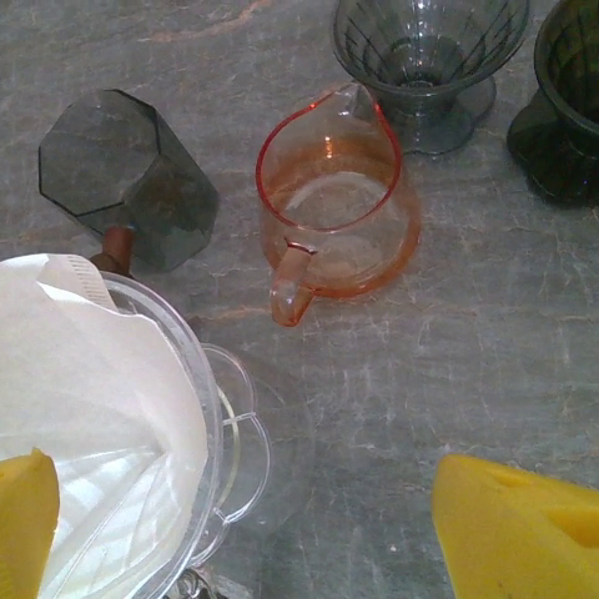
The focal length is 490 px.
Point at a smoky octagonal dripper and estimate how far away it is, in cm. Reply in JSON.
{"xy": [131, 176], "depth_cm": 27.5}
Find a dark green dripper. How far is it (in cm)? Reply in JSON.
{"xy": [588, 101], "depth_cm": 28.6}
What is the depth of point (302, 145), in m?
0.292
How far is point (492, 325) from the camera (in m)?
0.292
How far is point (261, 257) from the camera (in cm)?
34.4
